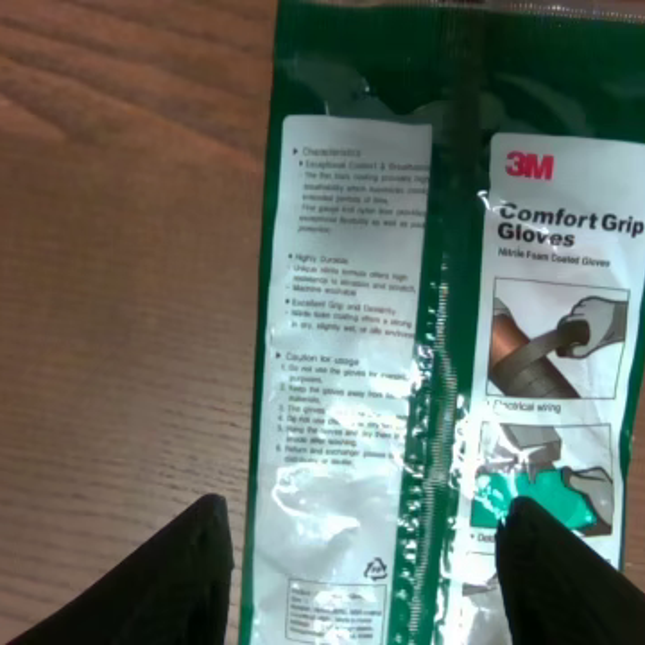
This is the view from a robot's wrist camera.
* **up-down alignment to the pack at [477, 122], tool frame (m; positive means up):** 0.048
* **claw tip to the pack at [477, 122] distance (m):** 0.139
